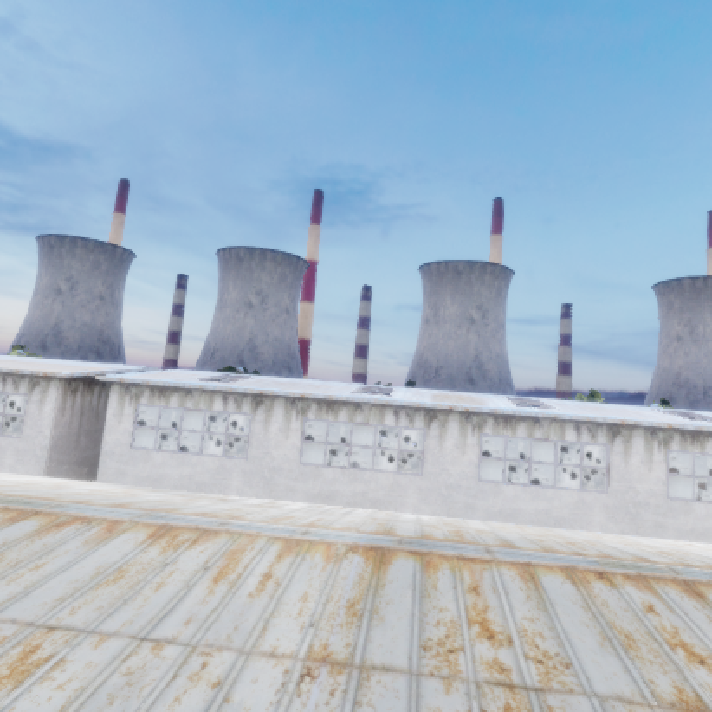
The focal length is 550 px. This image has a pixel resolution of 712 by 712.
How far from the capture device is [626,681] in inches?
224

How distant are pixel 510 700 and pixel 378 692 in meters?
1.23

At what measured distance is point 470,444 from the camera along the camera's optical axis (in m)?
24.8

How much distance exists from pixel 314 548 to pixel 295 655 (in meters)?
2.81

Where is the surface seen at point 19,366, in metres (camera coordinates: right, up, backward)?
(-17.03, -0.52, -29.02)

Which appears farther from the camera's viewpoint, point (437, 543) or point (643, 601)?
point (437, 543)

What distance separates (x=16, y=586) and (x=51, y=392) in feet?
75.1

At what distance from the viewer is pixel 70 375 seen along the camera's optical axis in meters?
27.1

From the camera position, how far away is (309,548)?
8.65m

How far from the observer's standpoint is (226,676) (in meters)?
5.47

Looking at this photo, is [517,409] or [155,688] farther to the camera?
[517,409]

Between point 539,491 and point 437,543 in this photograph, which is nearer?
point 437,543

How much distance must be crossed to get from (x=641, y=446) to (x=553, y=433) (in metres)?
3.77

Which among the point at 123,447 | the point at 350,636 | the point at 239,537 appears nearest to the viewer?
the point at 350,636

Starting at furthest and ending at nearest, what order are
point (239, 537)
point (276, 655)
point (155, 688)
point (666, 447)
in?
point (666, 447) > point (239, 537) > point (276, 655) > point (155, 688)

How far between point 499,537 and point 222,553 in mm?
5551

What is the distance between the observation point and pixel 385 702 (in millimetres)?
5208

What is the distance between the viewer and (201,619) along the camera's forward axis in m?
6.46

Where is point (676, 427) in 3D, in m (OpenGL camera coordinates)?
(13.77, -3.06, -23.46)

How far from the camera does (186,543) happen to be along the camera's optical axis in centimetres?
858

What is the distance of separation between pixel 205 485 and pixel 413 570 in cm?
1974

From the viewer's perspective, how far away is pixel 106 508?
33.0 feet

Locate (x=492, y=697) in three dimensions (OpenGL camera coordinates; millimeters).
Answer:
(1292, -3186, -5355)
